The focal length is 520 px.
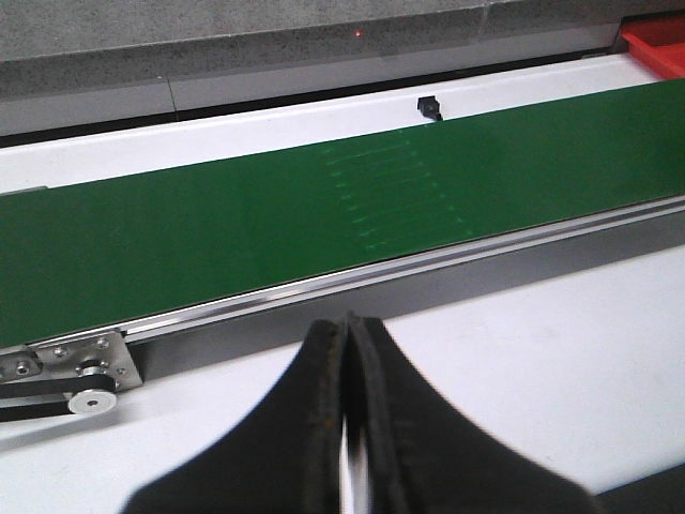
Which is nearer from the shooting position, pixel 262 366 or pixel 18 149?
pixel 262 366

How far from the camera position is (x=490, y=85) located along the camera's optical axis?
2.206ft

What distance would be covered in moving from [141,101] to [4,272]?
0.28 metres

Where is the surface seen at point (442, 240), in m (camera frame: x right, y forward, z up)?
(0.072, 0.380, -0.005)

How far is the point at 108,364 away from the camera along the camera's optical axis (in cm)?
34.8

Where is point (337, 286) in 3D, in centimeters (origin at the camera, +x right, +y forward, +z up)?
(-0.4, 37.0, -3.7)

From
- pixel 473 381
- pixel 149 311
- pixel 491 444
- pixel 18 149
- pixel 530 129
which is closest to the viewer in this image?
pixel 491 444

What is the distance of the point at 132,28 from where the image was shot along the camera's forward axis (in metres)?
0.56

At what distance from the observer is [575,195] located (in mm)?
415

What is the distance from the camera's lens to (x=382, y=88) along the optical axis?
662mm

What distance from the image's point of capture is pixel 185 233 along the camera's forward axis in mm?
386

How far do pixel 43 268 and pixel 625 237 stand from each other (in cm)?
47.7

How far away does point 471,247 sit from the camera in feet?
1.25

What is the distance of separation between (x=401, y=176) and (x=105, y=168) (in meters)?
0.32

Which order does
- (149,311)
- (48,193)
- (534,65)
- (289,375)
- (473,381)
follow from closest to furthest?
(289,375)
(149,311)
(473,381)
(48,193)
(534,65)

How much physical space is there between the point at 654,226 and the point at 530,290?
0.505 ft

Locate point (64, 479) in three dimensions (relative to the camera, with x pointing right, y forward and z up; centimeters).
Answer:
(-17.5, 33.1, -15.4)

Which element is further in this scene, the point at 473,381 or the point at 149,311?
the point at 473,381

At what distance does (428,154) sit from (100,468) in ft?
1.10

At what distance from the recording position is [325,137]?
58.7 centimetres

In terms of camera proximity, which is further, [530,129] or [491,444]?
[530,129]

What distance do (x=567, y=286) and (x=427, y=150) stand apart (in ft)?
0.54

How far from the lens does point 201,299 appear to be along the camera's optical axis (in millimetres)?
344
